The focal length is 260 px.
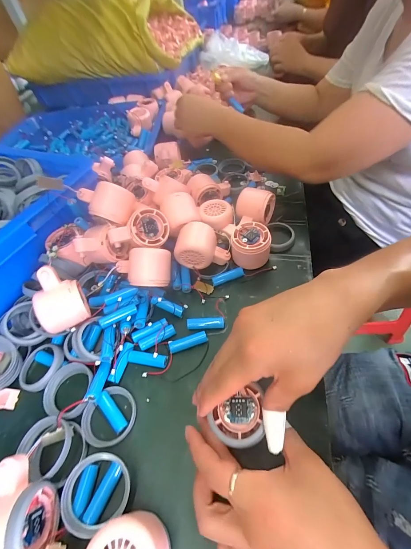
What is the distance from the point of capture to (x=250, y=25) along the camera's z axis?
1.503m

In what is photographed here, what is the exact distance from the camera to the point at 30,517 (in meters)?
0.230

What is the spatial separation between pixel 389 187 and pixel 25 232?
2.157 feet

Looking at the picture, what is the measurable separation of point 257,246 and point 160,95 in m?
0.693

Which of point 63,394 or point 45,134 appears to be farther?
point 45,134

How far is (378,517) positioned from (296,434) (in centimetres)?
20.9

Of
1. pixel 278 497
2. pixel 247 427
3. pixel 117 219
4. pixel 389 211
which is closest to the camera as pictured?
pixel 278 497

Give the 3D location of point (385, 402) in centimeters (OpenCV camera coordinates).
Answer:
(25.2, 17.9, 36.5)

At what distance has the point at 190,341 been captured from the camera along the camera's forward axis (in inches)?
13.29

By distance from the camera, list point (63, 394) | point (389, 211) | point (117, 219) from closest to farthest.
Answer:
point (63, 394) → point (117, 219) → point (389, 211)

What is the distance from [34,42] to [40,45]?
15 mm

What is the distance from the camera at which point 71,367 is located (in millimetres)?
327

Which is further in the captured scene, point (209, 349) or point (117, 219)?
point (117, 219)

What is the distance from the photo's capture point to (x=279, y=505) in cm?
18.9

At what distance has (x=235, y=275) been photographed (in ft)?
1.303

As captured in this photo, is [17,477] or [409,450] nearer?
[17,477]

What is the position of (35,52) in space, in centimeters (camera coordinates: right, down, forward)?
(-53.3, -69.5, 81.1)

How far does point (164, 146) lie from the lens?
0.561m

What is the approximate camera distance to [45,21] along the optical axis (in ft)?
2.558

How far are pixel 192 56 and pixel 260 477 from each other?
4.007 ft

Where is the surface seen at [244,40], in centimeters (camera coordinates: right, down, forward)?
(17.2, -102.3, 112.4)

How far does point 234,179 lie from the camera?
1.815 ft

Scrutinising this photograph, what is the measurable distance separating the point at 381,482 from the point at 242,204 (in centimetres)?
43.0
